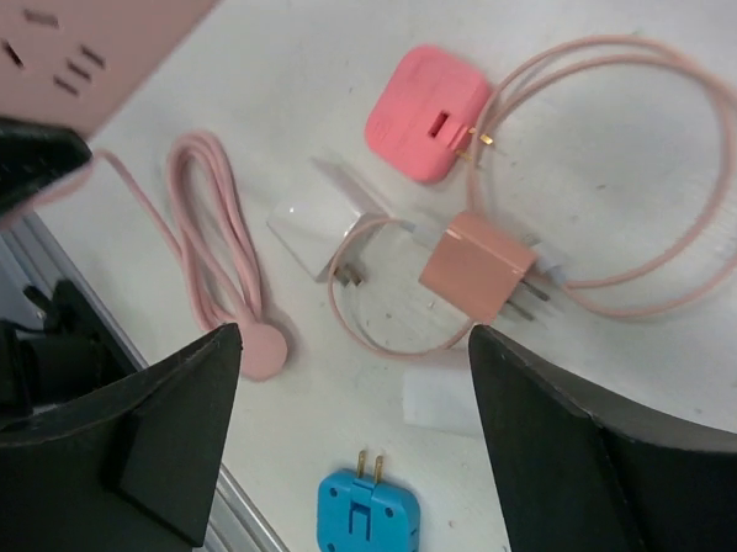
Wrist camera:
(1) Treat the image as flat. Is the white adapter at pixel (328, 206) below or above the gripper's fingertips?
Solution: above
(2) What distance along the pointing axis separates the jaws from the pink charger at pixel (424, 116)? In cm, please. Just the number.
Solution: 15.3
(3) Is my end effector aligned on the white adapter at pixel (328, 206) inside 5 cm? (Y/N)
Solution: N
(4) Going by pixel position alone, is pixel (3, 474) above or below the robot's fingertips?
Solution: below
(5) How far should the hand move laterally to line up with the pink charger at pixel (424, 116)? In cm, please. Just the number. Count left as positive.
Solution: -3.7
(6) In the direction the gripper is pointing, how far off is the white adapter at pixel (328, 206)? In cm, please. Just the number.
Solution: 13.1
